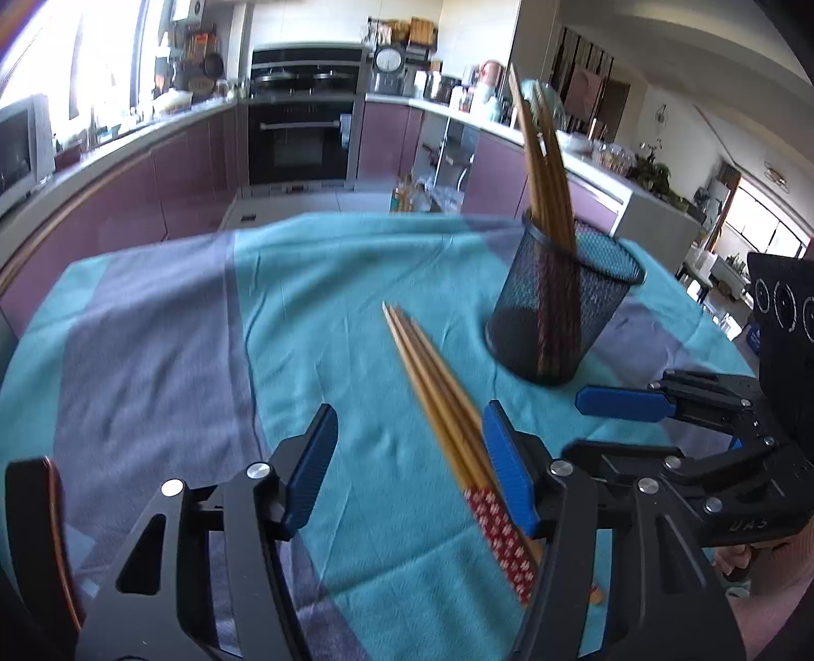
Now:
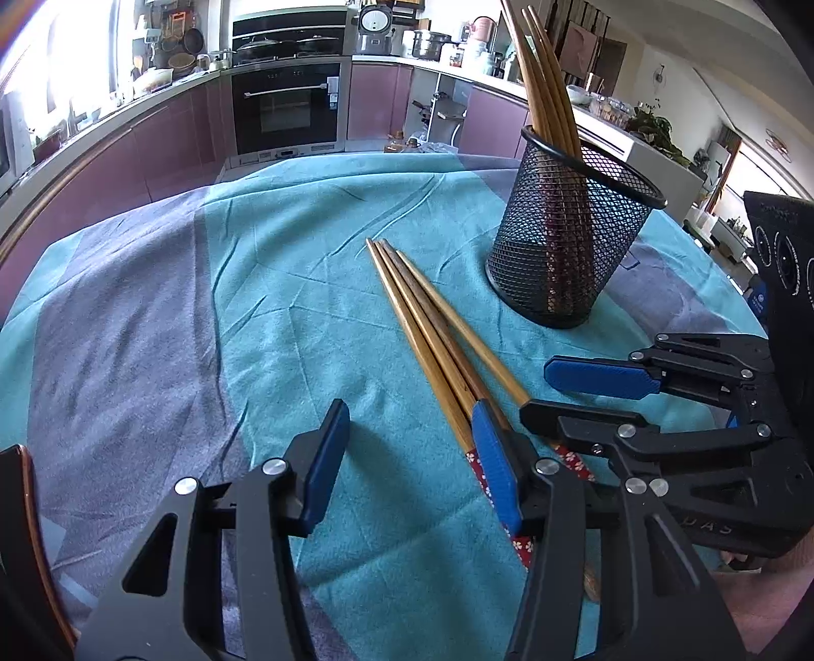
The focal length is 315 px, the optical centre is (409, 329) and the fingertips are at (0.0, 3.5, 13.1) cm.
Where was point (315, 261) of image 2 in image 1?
[336, 322]
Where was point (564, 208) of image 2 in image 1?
[555, 286]
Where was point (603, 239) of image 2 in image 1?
[589, 310]
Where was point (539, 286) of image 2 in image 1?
[532, 349]
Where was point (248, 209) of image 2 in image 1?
[274, 266]
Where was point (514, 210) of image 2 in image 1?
[513, 279]
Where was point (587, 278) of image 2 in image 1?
[573, 343]
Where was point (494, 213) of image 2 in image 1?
[495, 278]
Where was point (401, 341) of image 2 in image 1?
[411, 397]
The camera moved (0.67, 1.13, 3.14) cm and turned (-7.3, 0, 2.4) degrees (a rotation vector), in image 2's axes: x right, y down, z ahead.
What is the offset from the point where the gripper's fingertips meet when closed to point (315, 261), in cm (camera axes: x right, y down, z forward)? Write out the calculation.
Match in image 1: (336, 322)
Lens distortion: too large to triangulate
Estimated depth ~ 18.8 cm
Right of the camera ~ -5.9 cm
Down from the camera ~ -4.2 cm
Offset = (right, down, depth) - fingertips = (-5.9, -4.2, 18.8) - (0.0, 3.5, 13.1) = (-5.9, -7.7, 5.7) cm
Would closing now pinch that exact spot? no
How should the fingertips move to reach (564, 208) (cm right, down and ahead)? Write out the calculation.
Match in image 1: (555, 286)
Lens distortion: too large to triangulate
Estimated depth ~ 13.5 cm
Right of the camera ~ 7.8 cm
Down from the camera ~ -6.0 cm
Offset = (right, down, depth) - fingertips = (7.8, -6.0, 13.5) - (0.0, 3.5, 13.1) = (7.8, -9.5, 0.4) cm
Would closing now pinch that exact spot? no
